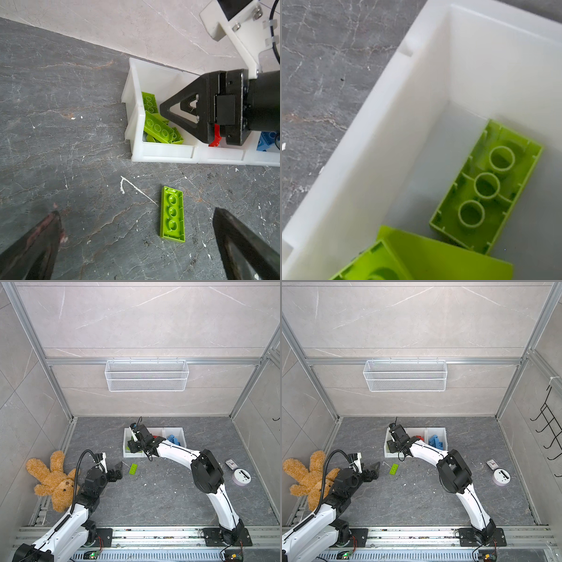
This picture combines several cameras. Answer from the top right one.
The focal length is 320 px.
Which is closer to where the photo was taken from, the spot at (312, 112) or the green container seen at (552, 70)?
the green container seen at (552, 70)
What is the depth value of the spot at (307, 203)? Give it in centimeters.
11.6 cm
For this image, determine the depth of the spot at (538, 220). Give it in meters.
0.179 m
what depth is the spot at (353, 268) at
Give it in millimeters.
138 mm
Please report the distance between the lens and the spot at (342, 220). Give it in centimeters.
13.0 cm
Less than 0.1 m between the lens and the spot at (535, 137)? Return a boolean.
false
